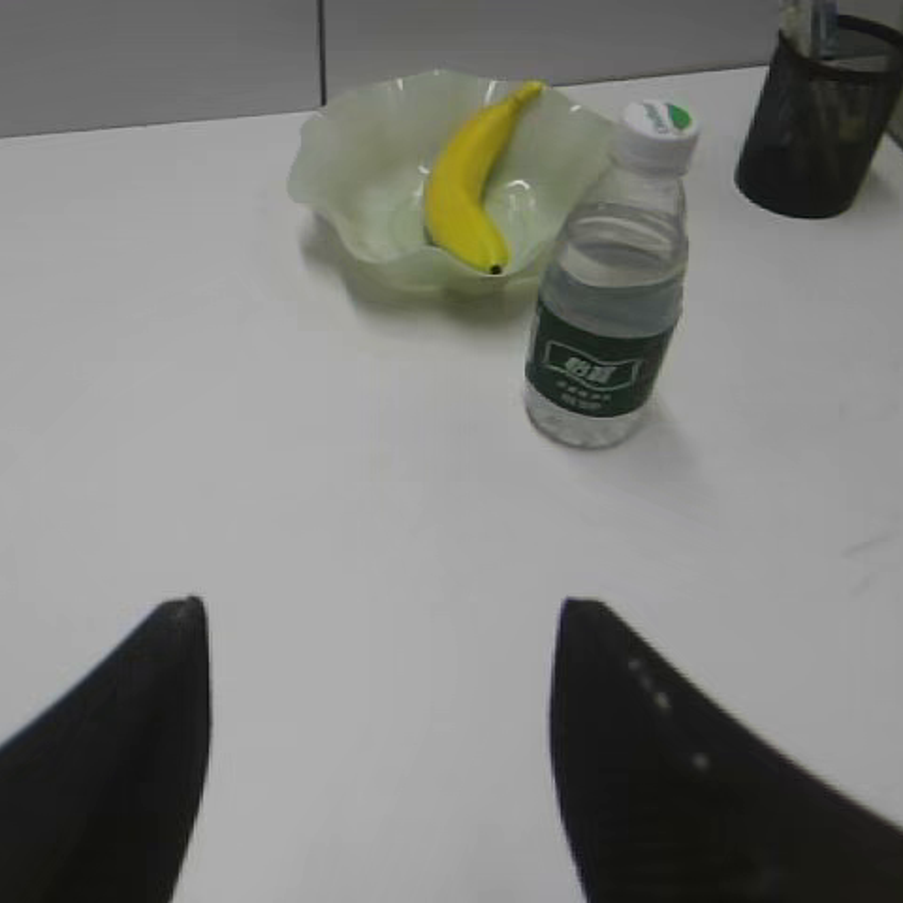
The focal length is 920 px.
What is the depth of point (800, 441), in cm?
47.7
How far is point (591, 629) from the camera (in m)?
0.106
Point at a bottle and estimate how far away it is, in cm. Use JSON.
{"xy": [610, 300], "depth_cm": 40.1}
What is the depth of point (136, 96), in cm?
67.0
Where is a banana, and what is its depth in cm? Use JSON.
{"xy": [459, 224], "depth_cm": 52.5}
